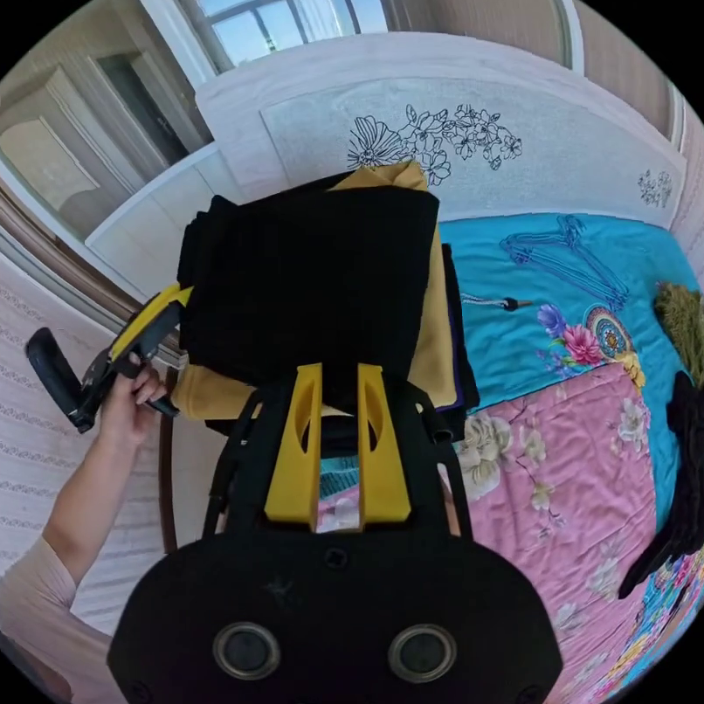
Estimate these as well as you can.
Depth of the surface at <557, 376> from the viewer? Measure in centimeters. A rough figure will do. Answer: About 43 centimeters from the camera.
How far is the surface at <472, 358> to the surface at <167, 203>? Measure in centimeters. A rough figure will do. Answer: Best guess: 91 centimeters.
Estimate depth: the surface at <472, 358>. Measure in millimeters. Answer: Somewhere near 479 millimeters.
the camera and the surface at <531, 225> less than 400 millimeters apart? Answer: nope
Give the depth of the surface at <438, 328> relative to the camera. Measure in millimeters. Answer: It's about 188 millimeters away.
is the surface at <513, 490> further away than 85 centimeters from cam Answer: nope
